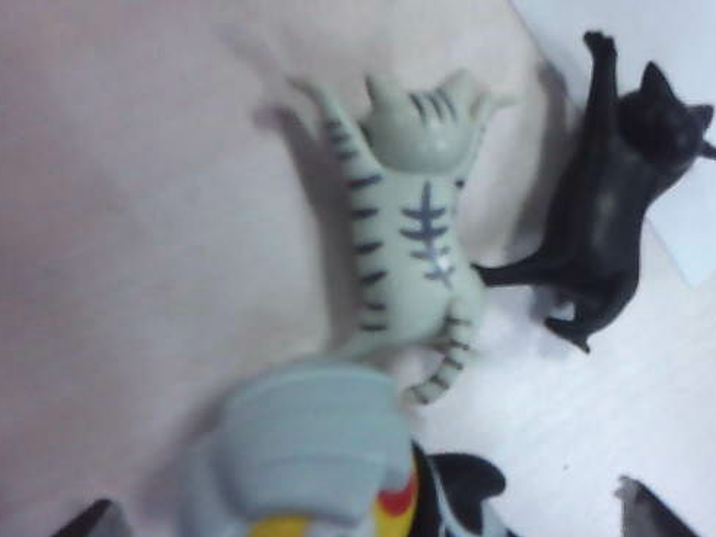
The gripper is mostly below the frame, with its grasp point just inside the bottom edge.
Along the gripper's own axes, the black doll at (619, 223) is offset from the fingertips by two inches to the right, one inch up and two inches forward.
Distance from the claw tips to the striped whitish-grey doll at (409, 223) is estimated at two inches.
